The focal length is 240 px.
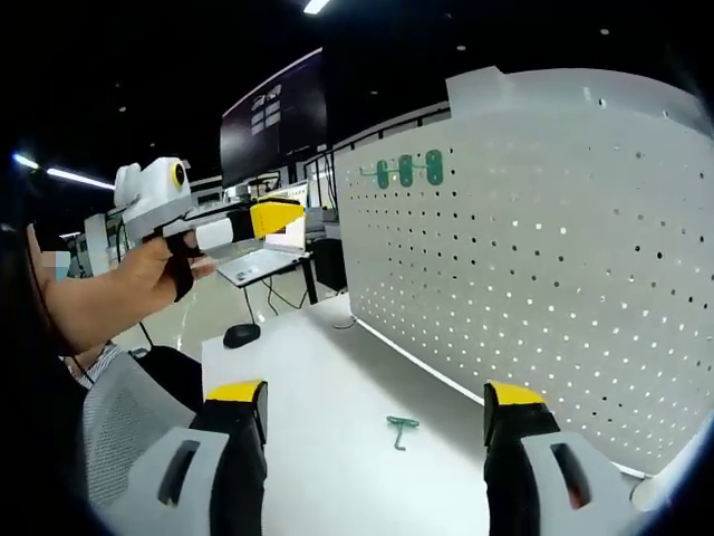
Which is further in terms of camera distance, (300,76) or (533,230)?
(300,76)

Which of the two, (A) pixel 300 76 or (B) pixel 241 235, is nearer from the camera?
(B) pixel 241 235

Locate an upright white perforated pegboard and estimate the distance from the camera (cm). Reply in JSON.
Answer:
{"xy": [536, 258], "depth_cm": 18.8}

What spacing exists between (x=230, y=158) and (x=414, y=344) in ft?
3.088

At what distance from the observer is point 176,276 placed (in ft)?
0.609

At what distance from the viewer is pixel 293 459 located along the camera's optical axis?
220 millimetres

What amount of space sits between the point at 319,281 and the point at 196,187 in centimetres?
508.3

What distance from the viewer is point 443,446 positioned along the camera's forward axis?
0.750 feet

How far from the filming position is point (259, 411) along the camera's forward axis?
0.269ft

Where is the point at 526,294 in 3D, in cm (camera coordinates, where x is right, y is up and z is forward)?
(16.0, -2.1, 20.5)

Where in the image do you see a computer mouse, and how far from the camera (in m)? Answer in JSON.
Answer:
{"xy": [242, 333], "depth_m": 0.481}

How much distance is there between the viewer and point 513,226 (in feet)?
0.655

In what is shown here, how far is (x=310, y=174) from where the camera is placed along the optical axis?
5.715 m

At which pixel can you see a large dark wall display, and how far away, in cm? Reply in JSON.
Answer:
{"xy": [275, 117], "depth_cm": 58.0}

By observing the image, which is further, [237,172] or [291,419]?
[237,172]

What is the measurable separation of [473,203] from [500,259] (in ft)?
0.219

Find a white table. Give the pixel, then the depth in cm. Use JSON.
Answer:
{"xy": [335, 447], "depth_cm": 24.2}

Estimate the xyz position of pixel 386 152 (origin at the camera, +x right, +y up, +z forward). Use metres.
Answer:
(0.023, 0.181, 0.319)

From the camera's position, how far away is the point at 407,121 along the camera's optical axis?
3.645 metres

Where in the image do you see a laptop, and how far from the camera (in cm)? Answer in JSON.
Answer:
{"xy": [261, 262], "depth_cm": 75.0}

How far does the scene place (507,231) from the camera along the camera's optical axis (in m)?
0.208

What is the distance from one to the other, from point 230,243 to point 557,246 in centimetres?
29.1
